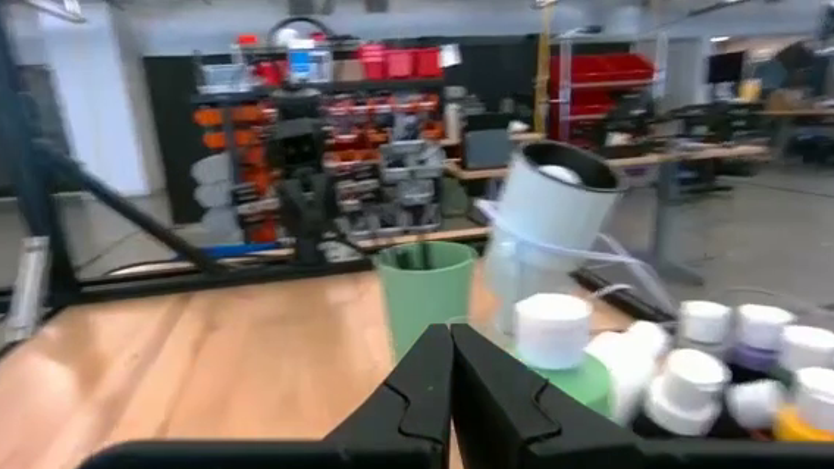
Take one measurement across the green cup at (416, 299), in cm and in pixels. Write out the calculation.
Actual size ≈ 7.2 cm
Opposite edges: (385, 306), (468, 288)
Size in pixels = √((468 − 385)² + (306 − 288)²) = 85 px
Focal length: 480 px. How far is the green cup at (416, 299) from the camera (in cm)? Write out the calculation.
Distance from the camera = focal length × actual size / size in pixels = 480 × 7.2 / 85 = 40.7 cm
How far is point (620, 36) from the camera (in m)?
4.820
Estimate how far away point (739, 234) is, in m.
3.497
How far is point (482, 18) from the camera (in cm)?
479.1
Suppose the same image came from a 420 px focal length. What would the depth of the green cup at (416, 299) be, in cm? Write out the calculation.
Distance from the camera = focal length × actual size / size in pixels = 420 × 7.2 / 85 = 35.6 cm
